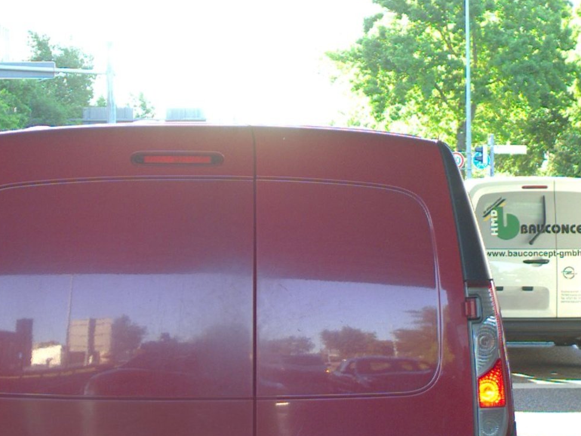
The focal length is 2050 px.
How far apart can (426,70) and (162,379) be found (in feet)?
222

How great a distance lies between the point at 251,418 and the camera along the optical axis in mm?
5056

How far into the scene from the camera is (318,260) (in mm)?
5097

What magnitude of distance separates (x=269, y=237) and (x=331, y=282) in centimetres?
20

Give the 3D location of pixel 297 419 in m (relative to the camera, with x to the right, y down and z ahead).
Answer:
(0.02, 0.50, 5.05)

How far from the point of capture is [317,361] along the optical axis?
200 inches

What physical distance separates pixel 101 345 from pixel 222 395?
0.32 metres

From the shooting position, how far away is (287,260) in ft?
16.7

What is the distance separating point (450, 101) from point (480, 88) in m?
2.18

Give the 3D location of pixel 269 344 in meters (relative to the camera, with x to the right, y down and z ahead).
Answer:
(-0.05, 0.31, 5.08)

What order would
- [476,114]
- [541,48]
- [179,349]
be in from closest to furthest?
[179,349], [541,48], [476,114]

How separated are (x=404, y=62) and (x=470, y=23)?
3.93 meters

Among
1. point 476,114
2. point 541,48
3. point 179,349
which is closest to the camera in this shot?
point 179,349

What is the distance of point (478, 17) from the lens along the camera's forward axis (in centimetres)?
7065

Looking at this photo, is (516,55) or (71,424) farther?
(516,55)

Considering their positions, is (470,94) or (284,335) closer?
(284,335)

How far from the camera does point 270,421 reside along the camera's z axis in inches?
199

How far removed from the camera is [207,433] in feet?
16.6

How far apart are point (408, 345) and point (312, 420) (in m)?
0.30

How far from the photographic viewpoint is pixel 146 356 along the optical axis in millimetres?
5085

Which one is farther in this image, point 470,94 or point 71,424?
point 470,94

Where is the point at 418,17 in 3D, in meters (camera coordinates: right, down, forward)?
(4.60, -7.19, 73.86)

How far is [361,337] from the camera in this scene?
5089 mm
